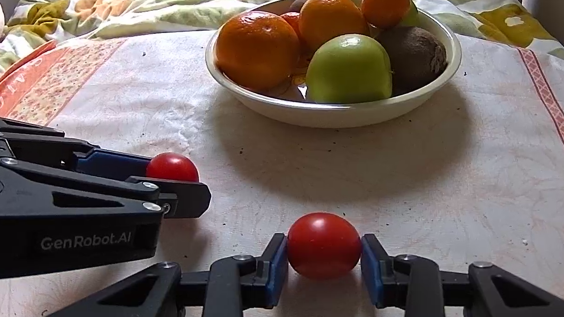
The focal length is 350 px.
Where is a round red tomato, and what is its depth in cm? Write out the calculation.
Pixel: (322, 242)
Edge pixels: (324, 212), (324, 279)
Size in the image = 279 - 212 = 67 px
True size ~ 2.7 cm
Depth = focal length * true size / size in the image = 350 * 2.7 / 67 = 14.1 cm
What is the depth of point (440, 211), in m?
0.18
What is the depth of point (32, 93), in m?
0.31
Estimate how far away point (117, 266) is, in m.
0.16
